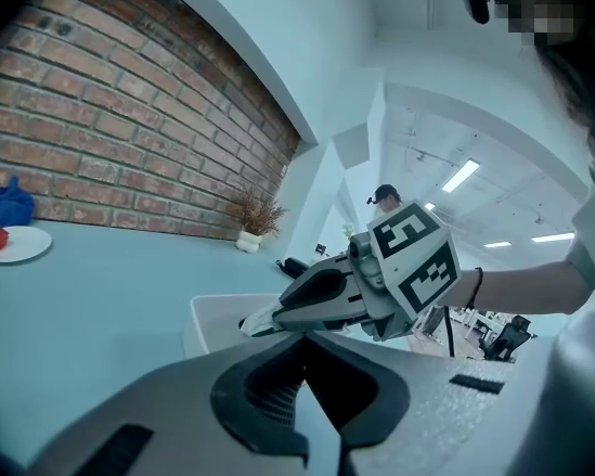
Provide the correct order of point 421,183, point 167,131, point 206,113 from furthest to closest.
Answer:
point 421,183, point 206,113, point 167,131

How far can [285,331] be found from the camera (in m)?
0.169

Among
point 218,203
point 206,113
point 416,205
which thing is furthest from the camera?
point 218,203

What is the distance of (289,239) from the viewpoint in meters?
0.884

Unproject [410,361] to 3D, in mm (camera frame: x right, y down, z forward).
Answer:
(46, 49, 47)

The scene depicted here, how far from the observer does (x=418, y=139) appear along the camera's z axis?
2109mm

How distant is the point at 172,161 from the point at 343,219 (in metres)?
2.324

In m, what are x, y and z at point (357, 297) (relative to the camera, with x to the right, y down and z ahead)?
(0.059, 0.059, 0.150)

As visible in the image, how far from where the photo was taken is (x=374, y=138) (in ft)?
3.370

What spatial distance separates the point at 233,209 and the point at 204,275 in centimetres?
43.4

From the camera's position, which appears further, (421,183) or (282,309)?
(421,183)

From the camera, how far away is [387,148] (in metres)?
2.690

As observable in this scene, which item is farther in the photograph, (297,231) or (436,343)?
(436,343)

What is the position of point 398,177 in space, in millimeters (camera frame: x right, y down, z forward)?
(2371, -1481, 3447)

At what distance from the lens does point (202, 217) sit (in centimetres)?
59.3

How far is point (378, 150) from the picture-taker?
242.8 centimetres

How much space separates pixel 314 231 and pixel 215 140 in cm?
78.9

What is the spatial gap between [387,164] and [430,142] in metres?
1.172

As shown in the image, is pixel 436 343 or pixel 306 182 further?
pixel 436 343

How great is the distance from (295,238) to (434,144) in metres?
2.914

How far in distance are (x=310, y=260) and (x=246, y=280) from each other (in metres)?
0.854

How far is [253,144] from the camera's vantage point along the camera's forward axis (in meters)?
0.676

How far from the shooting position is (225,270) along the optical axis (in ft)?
1.421
